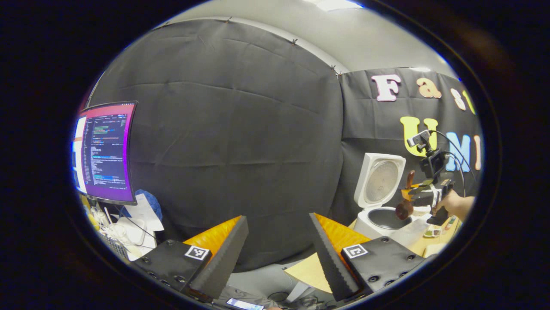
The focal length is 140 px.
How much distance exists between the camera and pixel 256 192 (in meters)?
0.725

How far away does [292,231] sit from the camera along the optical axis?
0.904 meters

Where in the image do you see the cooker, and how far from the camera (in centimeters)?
(378, 217), 42.8 centimeters

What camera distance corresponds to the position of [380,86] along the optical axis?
819 mm

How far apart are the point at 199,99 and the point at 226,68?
24.6 centimetres

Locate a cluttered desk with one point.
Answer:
(128, 228)

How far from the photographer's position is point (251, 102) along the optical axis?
657mm

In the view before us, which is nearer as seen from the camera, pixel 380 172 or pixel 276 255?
pixel 380 172

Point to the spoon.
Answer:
[404, 209]

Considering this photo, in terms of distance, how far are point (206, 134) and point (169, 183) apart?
1.008 ft

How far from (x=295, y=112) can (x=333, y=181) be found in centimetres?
73.2

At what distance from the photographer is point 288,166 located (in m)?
0.844

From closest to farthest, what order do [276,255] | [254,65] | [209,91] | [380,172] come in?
[380,172], [209,91], [254,65], [276,255]

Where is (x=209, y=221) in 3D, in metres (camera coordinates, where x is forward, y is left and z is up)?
(0.572, 0.339, -0.378)

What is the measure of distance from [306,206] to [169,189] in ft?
2.952

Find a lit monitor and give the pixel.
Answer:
(105,153)

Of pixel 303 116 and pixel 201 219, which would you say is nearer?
pixel 201 219

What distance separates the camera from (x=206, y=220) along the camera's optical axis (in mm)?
563

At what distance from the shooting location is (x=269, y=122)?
0.742m

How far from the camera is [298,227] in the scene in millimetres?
938

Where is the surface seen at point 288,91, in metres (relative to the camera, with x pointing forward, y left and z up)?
(0.811, -0.086, 0.489)
